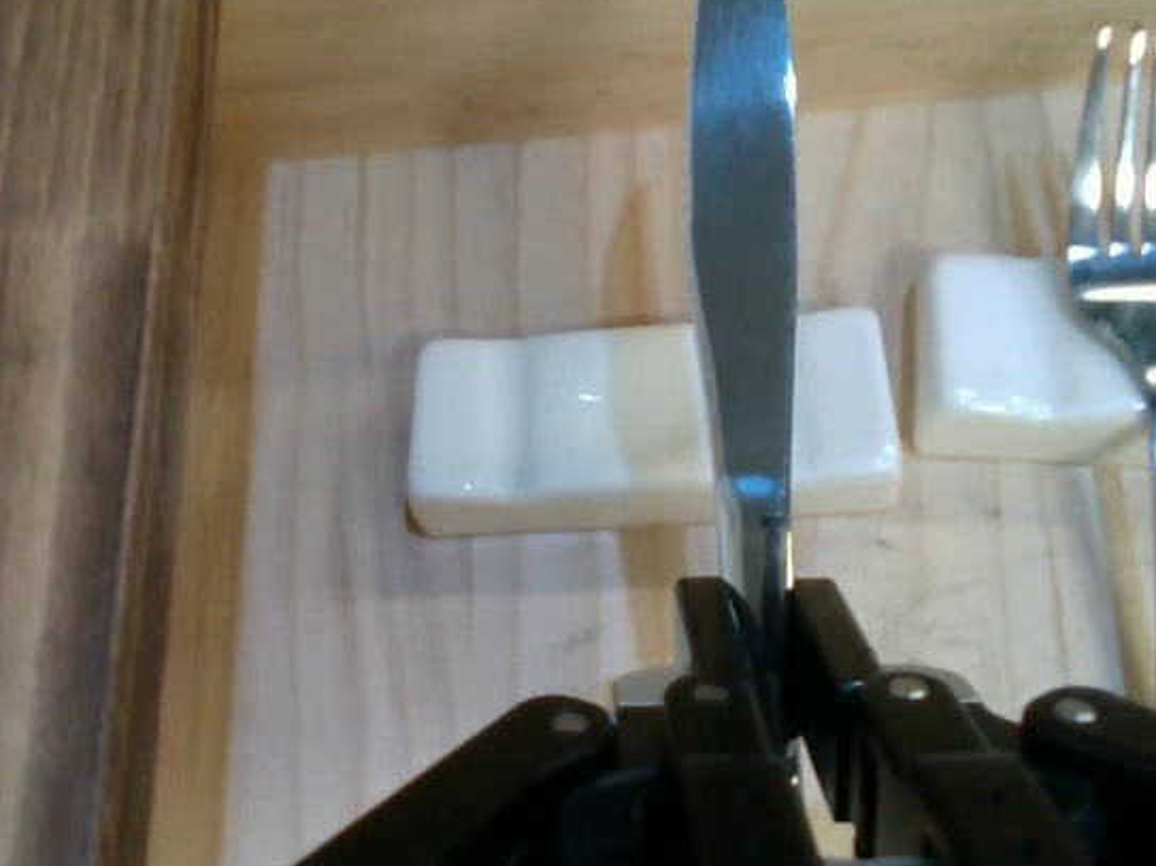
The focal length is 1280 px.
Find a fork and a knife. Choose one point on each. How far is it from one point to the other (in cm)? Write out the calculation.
Fork: pixel (1135, 247), depth ~ 26.6 cm
Knife: pixel (744, 228), depth ~ 16.6 cm
Difference in the image plane ~ 9.7 cm
Depth difference = 26.6 - 16.6 = 10.0 cm
Total distance = sqrt(difference in the image plane**2 + depth difference**2) = sqrt(9.7**2 + 10.0**2) = 13.9 cm
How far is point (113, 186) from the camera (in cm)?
20.8
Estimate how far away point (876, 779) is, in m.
0.13
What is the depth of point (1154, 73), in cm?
26.7
